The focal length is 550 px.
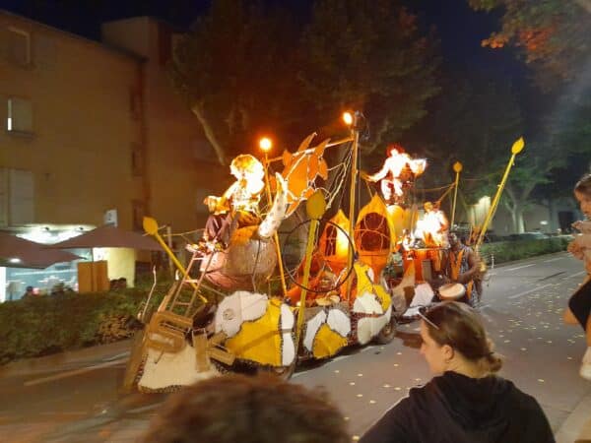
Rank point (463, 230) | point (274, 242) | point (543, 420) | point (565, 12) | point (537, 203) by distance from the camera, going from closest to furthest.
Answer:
point (543, 420) → point (274, 242) → point (565, 12) → point (463, 230) → point (537, 203)

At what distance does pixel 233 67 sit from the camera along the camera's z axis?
61.6ft

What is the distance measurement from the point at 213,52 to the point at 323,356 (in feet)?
44.7

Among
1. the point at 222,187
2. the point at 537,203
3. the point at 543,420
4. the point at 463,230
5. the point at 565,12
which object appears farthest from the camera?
the point at 537,203

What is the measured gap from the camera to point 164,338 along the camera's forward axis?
659cm

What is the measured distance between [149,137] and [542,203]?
143 ft

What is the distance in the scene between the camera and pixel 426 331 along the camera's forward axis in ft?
8.08

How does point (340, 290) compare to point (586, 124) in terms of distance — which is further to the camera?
point (586, 124)

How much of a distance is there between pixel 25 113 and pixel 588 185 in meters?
19.0

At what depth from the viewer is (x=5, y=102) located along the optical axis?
18031mm

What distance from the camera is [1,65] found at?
17750 millimetres

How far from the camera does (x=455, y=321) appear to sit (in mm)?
2355

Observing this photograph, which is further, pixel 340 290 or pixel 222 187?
pixel 222 187

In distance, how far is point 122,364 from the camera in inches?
360

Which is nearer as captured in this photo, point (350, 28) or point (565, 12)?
point (565, 12)

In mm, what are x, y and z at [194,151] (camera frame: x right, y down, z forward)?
(-4700, -3278, 25406)

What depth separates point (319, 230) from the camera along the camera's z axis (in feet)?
38.6

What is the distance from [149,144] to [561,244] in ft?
86.9

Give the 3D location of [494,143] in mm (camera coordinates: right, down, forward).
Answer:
(11775, -4623, 32219)

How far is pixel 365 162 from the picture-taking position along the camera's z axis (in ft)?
74.8

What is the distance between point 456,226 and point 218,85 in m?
9.43

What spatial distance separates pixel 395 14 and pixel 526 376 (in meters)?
14.4

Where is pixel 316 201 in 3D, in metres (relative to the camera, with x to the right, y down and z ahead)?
(0.23, -0.22, 6.05)
